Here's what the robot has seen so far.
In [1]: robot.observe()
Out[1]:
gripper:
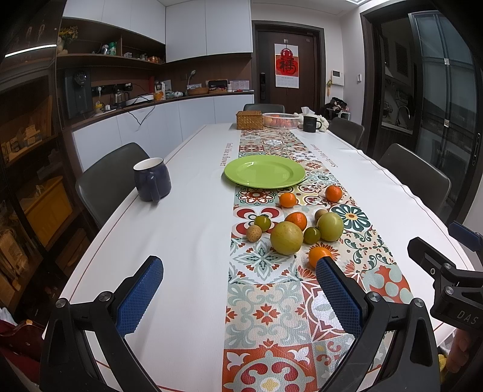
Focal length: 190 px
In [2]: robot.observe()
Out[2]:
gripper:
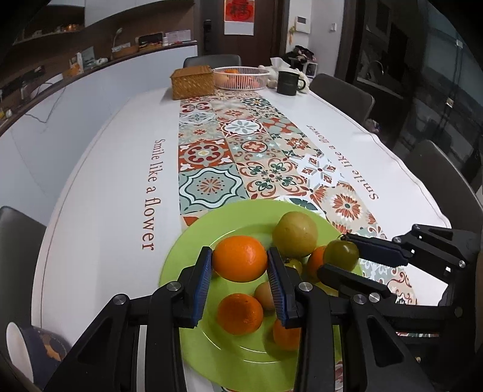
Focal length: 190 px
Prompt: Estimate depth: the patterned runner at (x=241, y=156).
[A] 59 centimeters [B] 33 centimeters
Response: [B] 33 centimeters

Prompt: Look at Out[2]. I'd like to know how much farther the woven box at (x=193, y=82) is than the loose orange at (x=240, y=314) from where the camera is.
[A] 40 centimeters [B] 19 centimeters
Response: [A] 40 centimeters

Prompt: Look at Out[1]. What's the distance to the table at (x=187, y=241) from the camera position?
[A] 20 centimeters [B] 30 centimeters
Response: [B] 30 centimeters

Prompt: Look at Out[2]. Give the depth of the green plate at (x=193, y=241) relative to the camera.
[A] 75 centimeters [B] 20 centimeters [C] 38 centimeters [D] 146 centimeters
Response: [B] 20 centimeters

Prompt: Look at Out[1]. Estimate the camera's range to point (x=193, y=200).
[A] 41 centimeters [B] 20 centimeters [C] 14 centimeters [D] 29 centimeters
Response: [A] 41 centimeters

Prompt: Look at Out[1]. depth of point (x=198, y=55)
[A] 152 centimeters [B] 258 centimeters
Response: [A] 152 centimeters

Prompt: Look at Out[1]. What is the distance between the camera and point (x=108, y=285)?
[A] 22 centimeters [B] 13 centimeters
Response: [A] 22 centimeters

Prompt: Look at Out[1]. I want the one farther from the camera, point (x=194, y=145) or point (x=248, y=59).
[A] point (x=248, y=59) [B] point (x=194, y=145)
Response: [A] point (x=248, y=59)

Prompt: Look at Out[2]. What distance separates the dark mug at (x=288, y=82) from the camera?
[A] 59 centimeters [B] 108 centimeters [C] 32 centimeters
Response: [A] 59 centimeters

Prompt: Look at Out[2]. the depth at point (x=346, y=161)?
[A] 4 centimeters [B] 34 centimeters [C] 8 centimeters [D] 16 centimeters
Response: [B] 34 centimeters

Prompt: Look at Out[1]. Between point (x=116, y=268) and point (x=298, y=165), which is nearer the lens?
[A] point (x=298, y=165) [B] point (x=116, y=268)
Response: [B] point (x=116, y=268)

